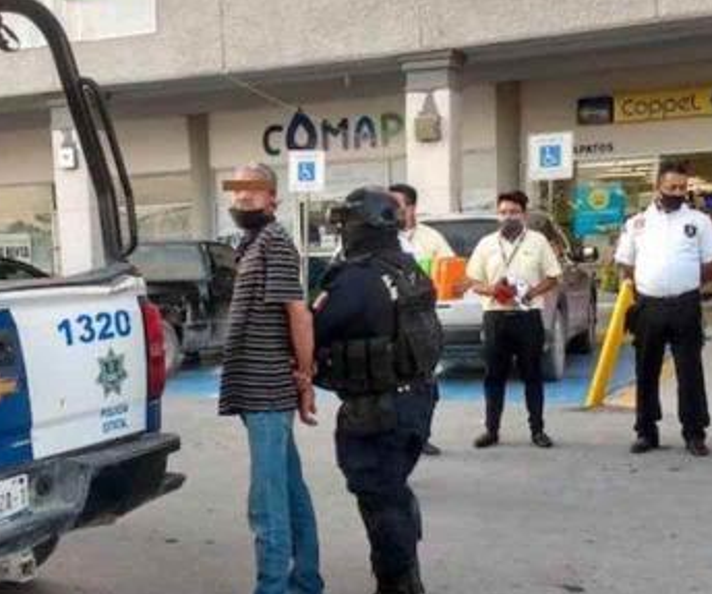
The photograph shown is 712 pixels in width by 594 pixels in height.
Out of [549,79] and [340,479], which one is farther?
[549,79]

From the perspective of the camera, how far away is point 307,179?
1402cm

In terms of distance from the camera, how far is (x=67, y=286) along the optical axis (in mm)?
4221

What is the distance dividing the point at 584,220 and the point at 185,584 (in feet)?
48.5

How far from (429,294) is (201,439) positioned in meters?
4.54

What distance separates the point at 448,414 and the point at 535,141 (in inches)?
266

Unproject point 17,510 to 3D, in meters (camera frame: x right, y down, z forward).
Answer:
(-1.12, 0.70, 3.84)

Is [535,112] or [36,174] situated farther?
[36,174]

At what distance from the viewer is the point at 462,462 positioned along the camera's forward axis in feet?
24.8

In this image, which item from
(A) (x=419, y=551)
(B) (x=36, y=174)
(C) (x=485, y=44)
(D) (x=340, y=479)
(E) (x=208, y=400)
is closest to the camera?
(A) (x=419, y=551)

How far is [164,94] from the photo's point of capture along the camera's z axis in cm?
1838

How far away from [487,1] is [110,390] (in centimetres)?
1133

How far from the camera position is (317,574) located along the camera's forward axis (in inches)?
179

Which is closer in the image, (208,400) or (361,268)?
(361,268)

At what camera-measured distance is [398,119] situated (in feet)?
65.0

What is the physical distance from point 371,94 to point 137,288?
15.5 meters

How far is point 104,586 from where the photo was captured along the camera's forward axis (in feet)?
16.8

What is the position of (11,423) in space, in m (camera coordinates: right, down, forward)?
(-1.15, 0.42, 3.90)

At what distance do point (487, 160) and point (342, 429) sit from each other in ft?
49.1

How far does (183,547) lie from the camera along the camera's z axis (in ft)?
18.8

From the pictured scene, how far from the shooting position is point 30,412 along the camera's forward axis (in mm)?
3978

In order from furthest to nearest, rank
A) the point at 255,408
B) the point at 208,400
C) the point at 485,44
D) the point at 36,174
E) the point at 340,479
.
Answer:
1. the point at 36,174
2. the point at 485,44
3. the point at 208,400
4. the point at 340,479
5. the point at 255,408

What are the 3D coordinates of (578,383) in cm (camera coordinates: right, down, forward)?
(201, 79, 1091)
